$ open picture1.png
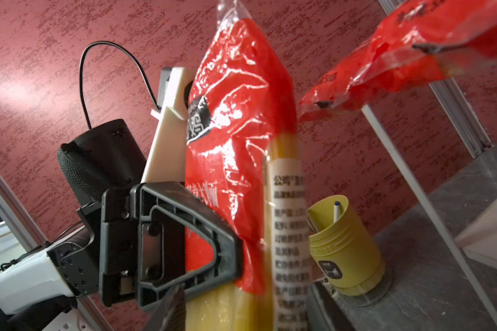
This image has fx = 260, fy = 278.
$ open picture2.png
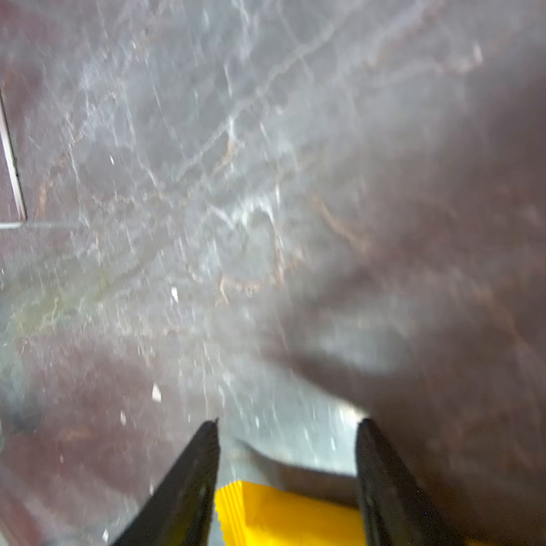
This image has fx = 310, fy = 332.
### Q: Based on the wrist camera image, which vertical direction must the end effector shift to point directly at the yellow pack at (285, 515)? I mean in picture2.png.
down

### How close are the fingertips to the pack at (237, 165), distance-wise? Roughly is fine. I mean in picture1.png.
~0.05m

